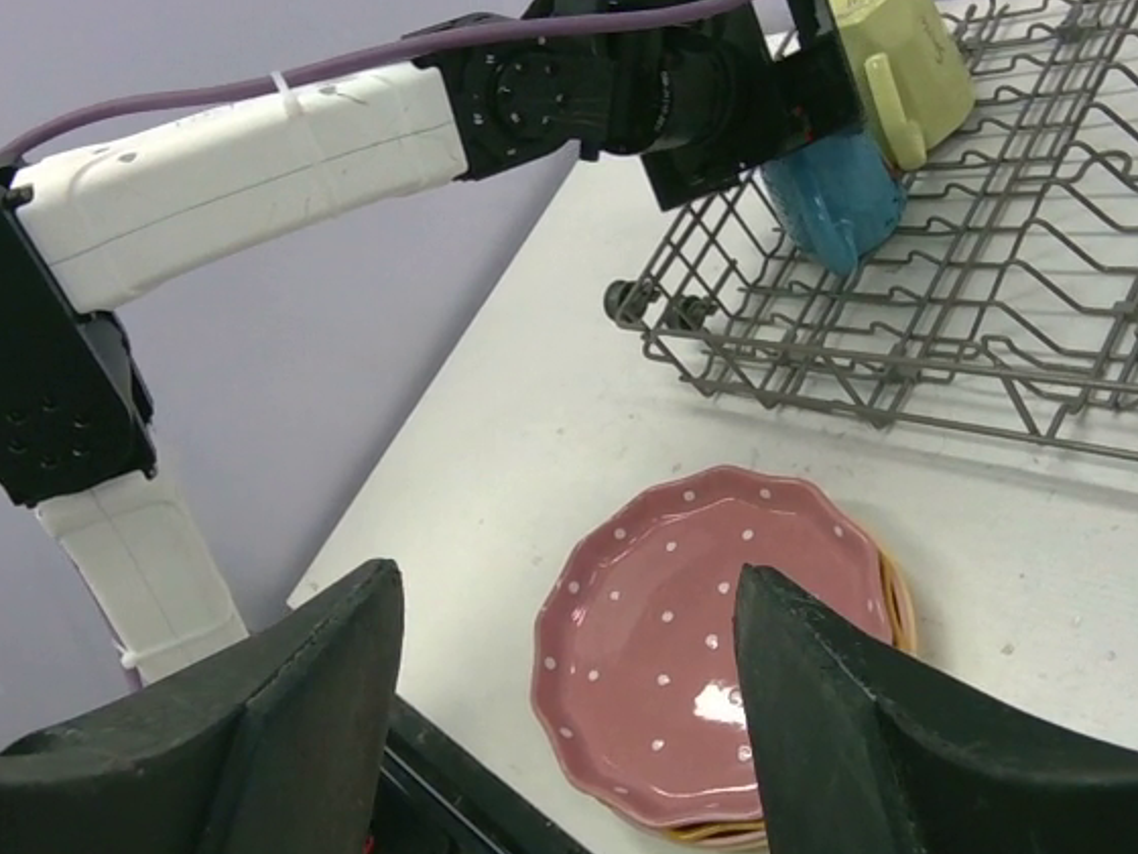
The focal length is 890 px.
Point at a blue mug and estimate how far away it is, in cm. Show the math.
Location: (838, 196)
Endpoints: (785, 230), (892, 176)
Apparent size = sqrt((892 - 785)**2 + (230 - 176)**2) = 120 px
Physical size ~ 7.6 cm
Distance = focal length * physical size / apparent size = 890 * 7.6 / 120 = 56.4 cm
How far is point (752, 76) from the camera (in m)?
0.471
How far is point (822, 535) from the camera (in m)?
0.464
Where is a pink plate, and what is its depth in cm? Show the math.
Location: (635, 688)
Endpoints: (586, 790), (813, 488)
Apparent size = sqrt((813 - 586)**2 + (790 - 488)**2) = 378 px
Physical size ~ 19.6 cm
Distance = focal length * physical size / apparent size = 890 * 19.6 / 378 = 46.1 cm
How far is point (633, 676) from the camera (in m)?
0.477
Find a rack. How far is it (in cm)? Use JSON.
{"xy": [992, 332], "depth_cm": 51.7}
